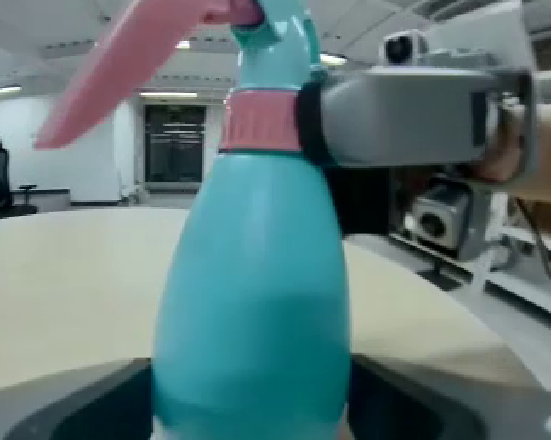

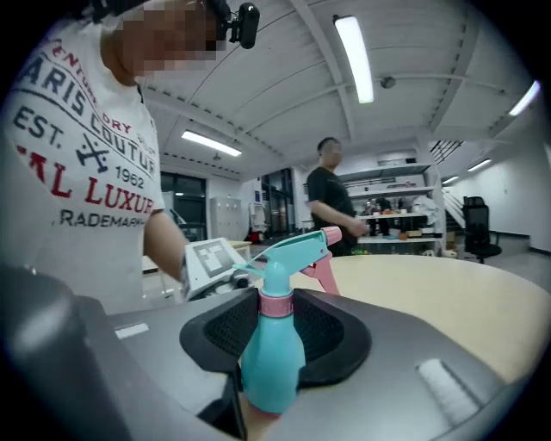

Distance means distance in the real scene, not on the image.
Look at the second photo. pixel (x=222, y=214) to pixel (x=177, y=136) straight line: 2.18 m
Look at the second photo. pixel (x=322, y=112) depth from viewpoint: 1.82 m
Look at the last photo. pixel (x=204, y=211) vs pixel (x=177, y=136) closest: Pixel (x=177, y=136)
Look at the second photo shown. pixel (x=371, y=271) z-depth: 0.47 m
